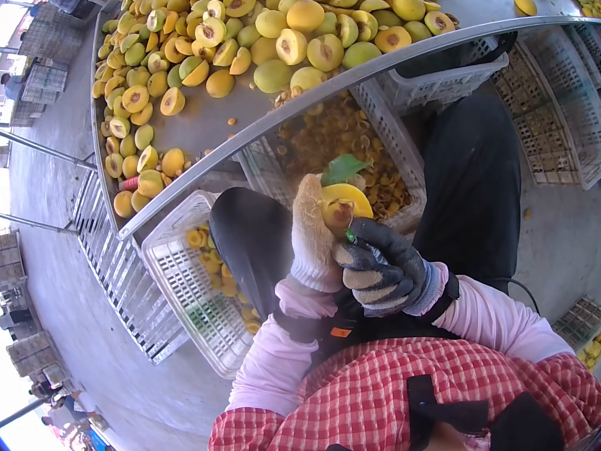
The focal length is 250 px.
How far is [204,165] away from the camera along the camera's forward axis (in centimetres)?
35.9

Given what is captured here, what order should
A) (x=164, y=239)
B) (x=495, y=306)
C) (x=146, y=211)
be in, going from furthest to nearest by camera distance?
(x=164, y=239), (x=146, y=211), (x=495, y=306)

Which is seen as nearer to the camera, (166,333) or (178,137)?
(178,137)

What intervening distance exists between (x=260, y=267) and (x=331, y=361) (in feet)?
0.75

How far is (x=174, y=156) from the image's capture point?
0.42 m

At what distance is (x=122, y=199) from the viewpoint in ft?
1.43

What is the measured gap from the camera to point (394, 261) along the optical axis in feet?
0.80

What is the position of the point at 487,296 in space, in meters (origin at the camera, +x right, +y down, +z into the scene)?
(0.242, 0.094, 0.240)

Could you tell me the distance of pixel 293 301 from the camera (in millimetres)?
274

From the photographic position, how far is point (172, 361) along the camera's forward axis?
109.3cm

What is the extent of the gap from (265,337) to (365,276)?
0.524 feet

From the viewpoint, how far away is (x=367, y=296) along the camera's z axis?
0.24 meters

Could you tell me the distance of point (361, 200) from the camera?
25.2 cm

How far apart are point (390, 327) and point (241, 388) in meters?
0.22

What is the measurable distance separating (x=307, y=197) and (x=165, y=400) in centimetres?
189.5

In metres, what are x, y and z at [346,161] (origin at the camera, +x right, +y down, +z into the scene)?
(0.049, -0.069, 0.257)

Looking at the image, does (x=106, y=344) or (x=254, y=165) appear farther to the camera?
(x=106, y=344)

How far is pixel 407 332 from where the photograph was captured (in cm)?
28.1

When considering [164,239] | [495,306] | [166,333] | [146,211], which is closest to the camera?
[495,306]

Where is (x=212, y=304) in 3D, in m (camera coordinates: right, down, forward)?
(-0.319, 0.287, 0.818)

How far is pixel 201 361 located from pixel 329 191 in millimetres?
1164

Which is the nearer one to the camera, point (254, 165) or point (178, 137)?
point (178, 137)

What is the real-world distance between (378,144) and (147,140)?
0.63 m
